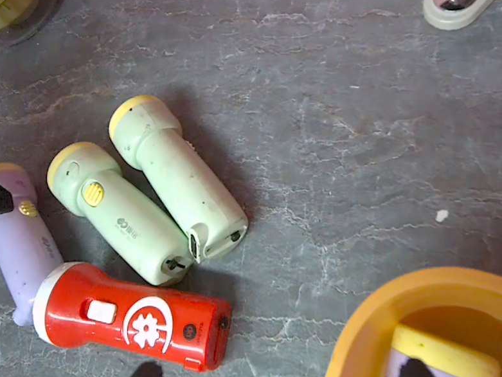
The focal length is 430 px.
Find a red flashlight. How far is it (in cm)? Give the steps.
Position in the image: (162, 323)
Endpoints: (35, 298), (228, 333)
Apparent span = √((228 − 35)² + (333 − 298)²) = 196 px
True span ≈ 11.9 cm
Distance = focal length × true span / apparent span = 430 × 11.9 / 196 = 26.1 cm
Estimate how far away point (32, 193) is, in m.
0.34
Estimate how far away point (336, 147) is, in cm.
28.3
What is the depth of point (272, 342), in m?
0.25
